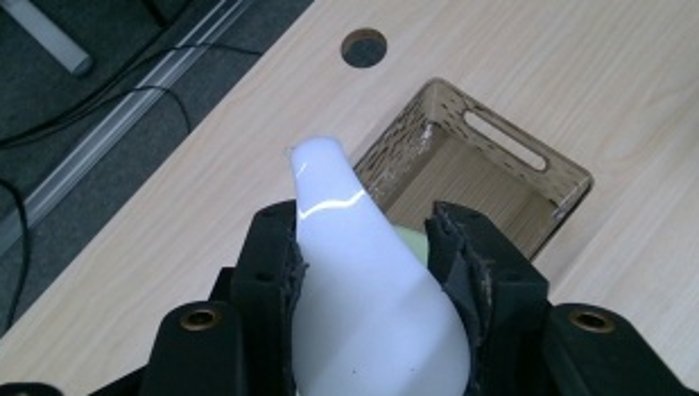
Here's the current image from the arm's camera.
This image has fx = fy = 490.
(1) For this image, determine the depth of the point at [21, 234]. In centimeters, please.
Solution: It's roughly 118.9 centimeters from the lens.
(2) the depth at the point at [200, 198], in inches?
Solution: Roughly 19.6 inches from the viewpoint.
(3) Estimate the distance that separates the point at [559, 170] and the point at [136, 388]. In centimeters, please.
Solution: I get 39.7 centimeters.
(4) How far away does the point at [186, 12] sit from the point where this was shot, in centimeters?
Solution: 133.3 centimeters from the camera.
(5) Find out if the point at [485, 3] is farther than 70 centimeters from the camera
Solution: Nope
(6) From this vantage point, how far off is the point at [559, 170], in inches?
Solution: Its depth is about 16.0 inches.
